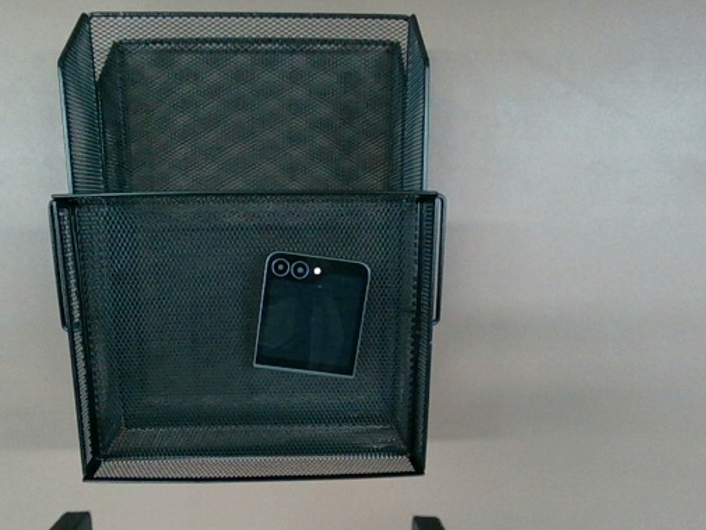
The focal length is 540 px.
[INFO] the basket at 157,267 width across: 25 centimeters
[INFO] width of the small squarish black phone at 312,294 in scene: 7 centimeters
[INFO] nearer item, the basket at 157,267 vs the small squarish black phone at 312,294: the small squarish black phone
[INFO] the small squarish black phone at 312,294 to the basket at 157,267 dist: 18 centimeters
